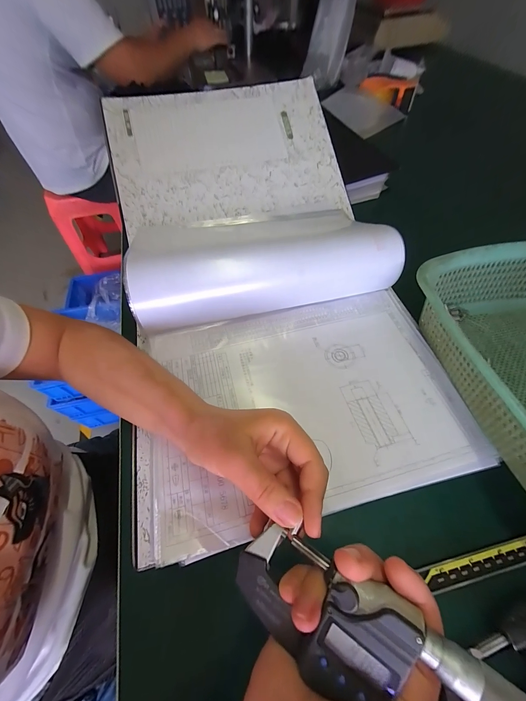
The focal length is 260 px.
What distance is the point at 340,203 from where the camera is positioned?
0.420 metres

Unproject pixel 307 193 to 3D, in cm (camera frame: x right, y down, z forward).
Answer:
(7.1, -24.7, 42.4)

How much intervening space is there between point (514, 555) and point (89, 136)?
3.924 feet

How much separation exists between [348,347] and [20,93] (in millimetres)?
1037

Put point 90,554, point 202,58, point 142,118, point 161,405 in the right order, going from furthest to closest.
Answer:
point 202,58 → point 142,118 → point 90,554 → point 161,405

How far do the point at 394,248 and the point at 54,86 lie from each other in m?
0.930

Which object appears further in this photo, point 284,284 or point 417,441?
point 284,284

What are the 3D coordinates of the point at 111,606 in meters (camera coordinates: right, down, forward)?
(-0.150, 0.255, 0.254)

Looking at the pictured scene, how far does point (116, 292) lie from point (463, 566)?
95.1 cm

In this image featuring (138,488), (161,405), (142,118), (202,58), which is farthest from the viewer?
(202,58)

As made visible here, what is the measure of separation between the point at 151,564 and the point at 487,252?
1.474 feet

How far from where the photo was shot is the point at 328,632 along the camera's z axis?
0.129 metres

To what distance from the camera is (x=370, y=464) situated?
0.758 feet

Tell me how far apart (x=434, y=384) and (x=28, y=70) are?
3.540 feet

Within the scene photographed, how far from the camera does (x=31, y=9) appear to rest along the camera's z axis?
0.551 meters

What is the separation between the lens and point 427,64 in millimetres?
744

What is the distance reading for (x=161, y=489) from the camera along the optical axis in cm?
21.8

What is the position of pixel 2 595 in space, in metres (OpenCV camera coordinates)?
(-0.171, 0.162, 0.169)

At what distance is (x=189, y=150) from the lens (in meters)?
0.409

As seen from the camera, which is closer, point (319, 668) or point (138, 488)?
point (319, 668)

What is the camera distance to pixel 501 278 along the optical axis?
317mm

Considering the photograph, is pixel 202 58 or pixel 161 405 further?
pixel 202 58

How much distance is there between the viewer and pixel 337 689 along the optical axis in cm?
12.0
